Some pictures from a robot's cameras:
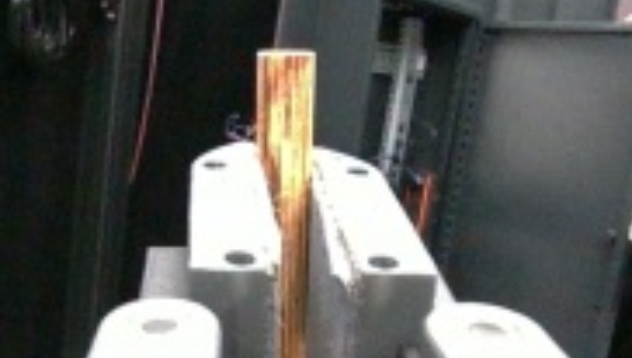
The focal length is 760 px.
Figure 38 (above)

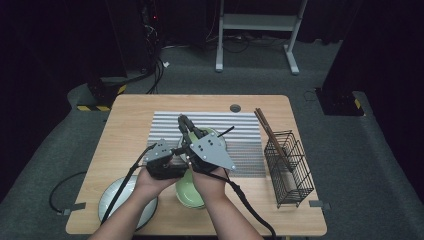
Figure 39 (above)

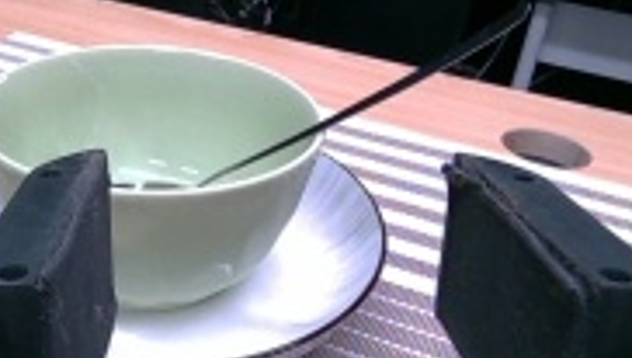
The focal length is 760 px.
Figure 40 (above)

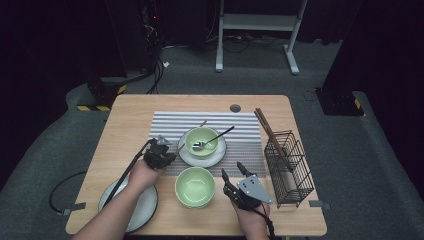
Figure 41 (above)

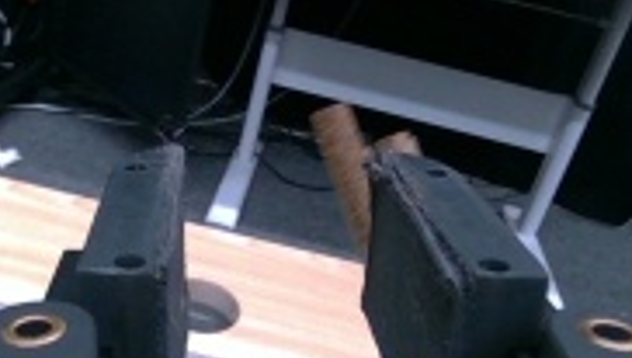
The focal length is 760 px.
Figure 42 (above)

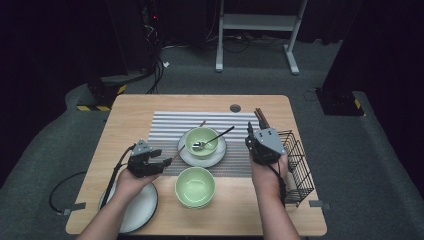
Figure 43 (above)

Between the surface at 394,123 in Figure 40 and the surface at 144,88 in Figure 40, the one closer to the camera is the surface at 144,88 in Figure 40.
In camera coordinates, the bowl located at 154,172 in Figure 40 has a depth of 1.0 ft.
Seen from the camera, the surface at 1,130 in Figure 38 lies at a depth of 4.3 ft.
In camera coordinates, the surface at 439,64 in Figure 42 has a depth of 6.5 ft.
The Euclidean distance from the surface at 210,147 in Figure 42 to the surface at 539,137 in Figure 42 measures 2.7 ft.
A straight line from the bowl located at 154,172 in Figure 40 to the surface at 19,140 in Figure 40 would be 0.2 ft long.
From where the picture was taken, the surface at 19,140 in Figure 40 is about 0.9 ft away.
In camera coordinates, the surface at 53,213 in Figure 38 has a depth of 4.7 ft.
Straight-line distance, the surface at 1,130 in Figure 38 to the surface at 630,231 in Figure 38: 3.8 ft.
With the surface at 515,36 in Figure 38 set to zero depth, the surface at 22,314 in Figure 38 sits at -1.5 ft.
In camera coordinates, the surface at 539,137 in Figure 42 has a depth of 6.3 ft.
